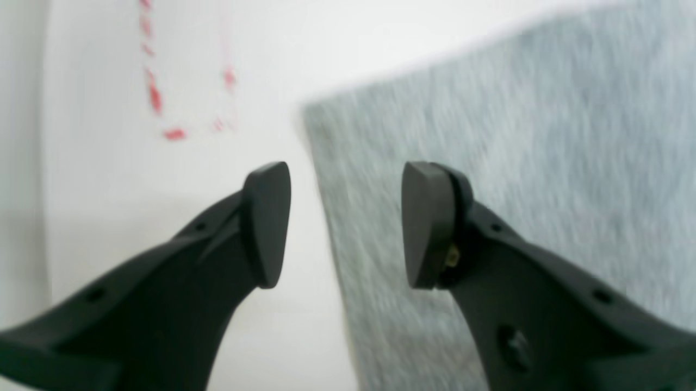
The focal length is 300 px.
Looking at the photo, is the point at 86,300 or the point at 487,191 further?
the point at 487,191

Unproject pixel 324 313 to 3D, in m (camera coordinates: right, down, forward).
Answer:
(-0.021, 0.081, 0.209)

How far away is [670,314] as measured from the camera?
156mm

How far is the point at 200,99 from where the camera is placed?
0.246 m

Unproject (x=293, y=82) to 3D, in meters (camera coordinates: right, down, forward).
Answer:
(-0.045, -0.088, 0.223)

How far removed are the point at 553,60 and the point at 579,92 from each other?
2.4cm

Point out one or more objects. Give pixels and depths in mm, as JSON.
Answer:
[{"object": "t-shirt", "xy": [517, 163], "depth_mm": 179}]

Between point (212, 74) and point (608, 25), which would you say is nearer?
point (608, 25)

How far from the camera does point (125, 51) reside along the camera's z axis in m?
0.273

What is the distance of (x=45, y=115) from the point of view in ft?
0.982

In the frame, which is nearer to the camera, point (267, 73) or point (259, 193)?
point (259, 193)

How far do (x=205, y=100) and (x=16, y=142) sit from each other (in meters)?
0.241

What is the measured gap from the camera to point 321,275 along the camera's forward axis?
0.691ft

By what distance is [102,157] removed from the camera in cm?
27.4

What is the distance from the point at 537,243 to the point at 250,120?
21.7cm

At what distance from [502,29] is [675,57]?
93mm

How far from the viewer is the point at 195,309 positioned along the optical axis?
0.071 m

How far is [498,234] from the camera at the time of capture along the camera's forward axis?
7.7 cm
